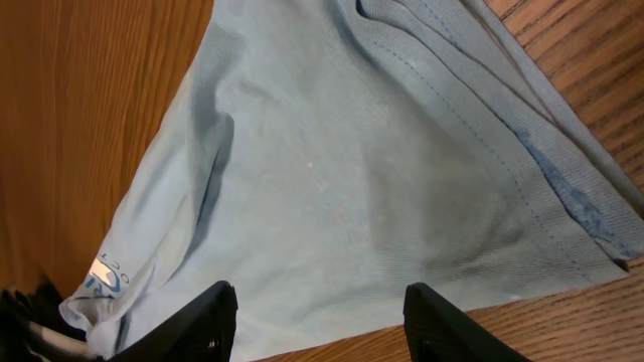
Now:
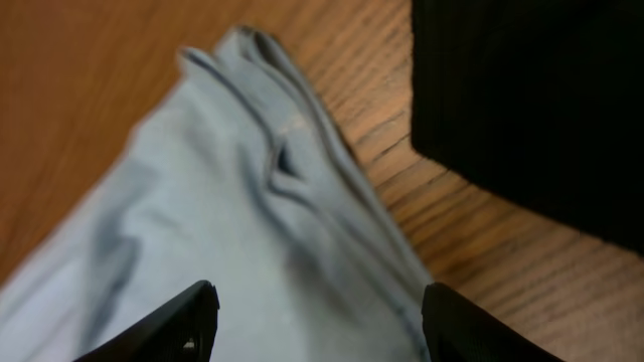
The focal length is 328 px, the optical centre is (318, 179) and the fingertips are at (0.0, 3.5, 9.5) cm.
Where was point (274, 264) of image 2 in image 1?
[368, 107]
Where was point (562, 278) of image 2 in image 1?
out of view
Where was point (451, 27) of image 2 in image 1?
out of view
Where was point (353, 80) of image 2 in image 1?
out of view
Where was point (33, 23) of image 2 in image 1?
out of view
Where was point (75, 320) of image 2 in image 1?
[190, 201]
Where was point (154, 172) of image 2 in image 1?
[238, 37]
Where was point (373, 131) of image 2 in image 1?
out of view
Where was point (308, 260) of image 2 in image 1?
[405, 96]
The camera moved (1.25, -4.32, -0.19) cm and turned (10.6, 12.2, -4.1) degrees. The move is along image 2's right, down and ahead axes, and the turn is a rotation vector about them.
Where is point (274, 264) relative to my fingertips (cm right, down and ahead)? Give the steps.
Same point in image 1: (368, 107)
Lens distortion: small
With the camera's turn undone = (368, 107) rotated by (-10.6, -12.2, 4.1) degrees = (300, 171)
Disparity in y = 171 - 264 = -93 px
Pixels from centre = 171 - 179 = -8 px
Depth = (focal length * move down - pixels from centre * move ahead) / disparity = (328 * (-4.32) - (-8) * (-0.19)) / (-93) = (-1416.96 - 1.52) / (-93) = -1418.48 / (-93) = 15.3 cm
Right of the camera = (x - centre x) * depth / focal length = (274 - 318) * 15.3 / 328 = -2.1 cm
Down from the camera = (y - centre y) * depth / focal length = (264 - 179) * 15.3 / 328 = 4.0 cm
From the fingertips = (right, down, depth) - fingertips = (-2.1, 4.0, 15.3) - (0.0, 3.5, 9.5) = (-2.1, 0.5, 5.8) cm
Would closing now pinch that exact spot? no
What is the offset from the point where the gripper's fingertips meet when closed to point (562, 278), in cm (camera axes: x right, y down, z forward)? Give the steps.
Same point in image 1: out of view, so can't triangulate
Depth ~ 10.8 cm
Right of the camera ~ 8.2 cm
Down from the camera ~ 3.3 cm
From the fingertips = (right, down, depth) - fingertips = (8.2, 3.3, 10.8) - (0.0, 3.5, 9.5) = (8.2, -0.2, 1.3) cm
Would closing now pinch that exact spot? no
